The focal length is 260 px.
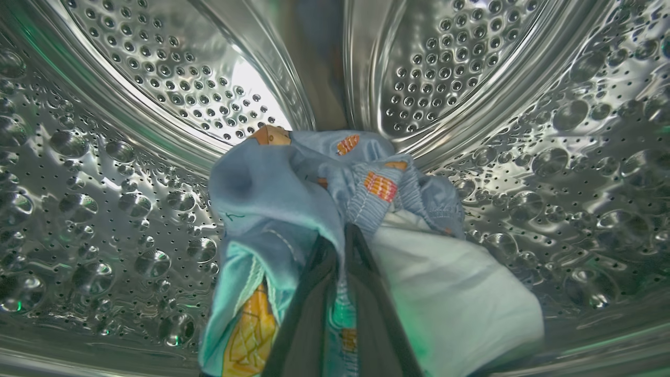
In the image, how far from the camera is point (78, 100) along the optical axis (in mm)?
254

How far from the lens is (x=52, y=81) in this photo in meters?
0.234

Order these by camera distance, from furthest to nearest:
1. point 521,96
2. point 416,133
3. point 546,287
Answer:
point 416,133 > point 521,96 > point 546,287

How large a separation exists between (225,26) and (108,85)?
15.8cm

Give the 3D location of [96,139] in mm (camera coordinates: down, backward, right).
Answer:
(-62, -254, -242)

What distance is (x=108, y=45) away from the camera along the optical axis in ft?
0.834

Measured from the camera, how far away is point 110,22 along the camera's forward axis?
0.239 metres

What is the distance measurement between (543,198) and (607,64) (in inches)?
4.44

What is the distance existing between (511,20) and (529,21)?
1.8cm

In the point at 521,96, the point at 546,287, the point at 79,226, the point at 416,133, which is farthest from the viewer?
the point at 416,133

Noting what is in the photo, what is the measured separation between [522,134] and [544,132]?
21 millimetres

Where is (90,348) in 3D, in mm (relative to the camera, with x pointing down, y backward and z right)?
(103, -168, -168)

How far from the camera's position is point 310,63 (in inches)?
9.97

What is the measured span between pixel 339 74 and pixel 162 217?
233 mm

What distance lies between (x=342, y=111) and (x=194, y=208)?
19.9 cm

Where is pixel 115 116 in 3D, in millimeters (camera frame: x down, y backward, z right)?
(-94, -282, -247)

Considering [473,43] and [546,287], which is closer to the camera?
[546,287]

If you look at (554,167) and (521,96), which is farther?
(521,96)

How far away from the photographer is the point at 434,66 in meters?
0.268

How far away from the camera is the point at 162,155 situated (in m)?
0.308

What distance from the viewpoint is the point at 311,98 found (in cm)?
28.1

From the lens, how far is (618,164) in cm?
16.7

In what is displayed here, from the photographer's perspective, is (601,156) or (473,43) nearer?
(601,156)
